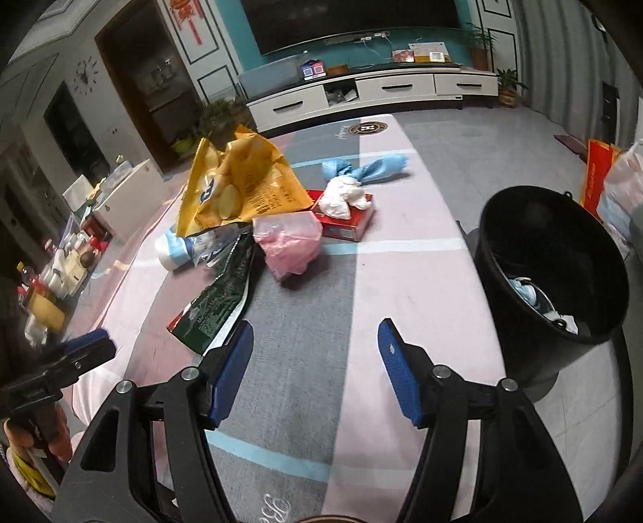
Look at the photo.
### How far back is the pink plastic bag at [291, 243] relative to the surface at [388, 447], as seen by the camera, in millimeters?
74 mm

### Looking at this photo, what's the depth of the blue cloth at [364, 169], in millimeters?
307 mm

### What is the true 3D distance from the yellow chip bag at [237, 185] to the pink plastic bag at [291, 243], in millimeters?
93 mm

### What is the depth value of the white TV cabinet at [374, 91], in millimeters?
1473 mm

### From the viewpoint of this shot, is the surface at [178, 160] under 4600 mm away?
yes

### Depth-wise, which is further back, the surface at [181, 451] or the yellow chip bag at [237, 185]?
the yellow chip bag at [237, 185]

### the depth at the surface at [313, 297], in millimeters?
229 mm

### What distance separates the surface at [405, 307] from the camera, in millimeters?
197 mm

